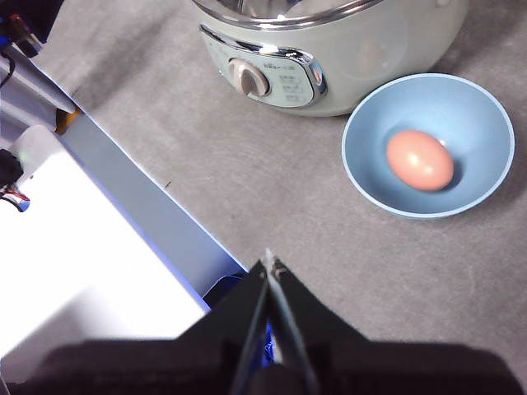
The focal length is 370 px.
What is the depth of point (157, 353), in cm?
5.5
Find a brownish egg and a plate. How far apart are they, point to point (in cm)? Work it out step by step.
Brownish egg: at (420, 160), depth: about 29.8 cm
Plate: at (366, 169), depth: about 32.0 cm
Offset in the image plane: about 3.7 cm
Depth offset = 32.0 - 29.8 = 2.2 cm
Straight-line distance = sqrt(offset in the image plane^2 + depth offset^2) = sqrt(3.7^2 + 2.2^2) = 4.3 cm
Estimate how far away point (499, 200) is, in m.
0.307
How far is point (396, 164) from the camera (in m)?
0.312
